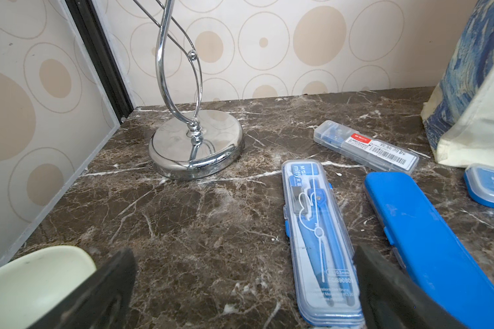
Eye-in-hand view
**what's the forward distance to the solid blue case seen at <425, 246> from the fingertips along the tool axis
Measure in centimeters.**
6.3 cm forward.

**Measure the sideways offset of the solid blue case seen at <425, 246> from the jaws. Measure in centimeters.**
That's 15.3 cm to the right.

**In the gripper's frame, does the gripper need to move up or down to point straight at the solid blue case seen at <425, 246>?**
It's down.

